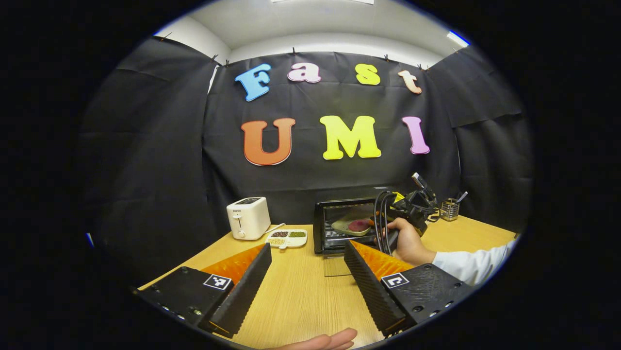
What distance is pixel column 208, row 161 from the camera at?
It's roughly 75.7 cm from the lens.
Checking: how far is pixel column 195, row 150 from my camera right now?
Maybe 66.2 cm.
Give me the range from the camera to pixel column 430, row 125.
Depth: 70.9 cm.
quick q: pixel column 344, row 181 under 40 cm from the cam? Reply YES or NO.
NO
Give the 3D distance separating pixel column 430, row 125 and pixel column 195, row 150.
Roughly 140.9 cm.
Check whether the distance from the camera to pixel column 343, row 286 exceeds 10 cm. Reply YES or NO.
YES
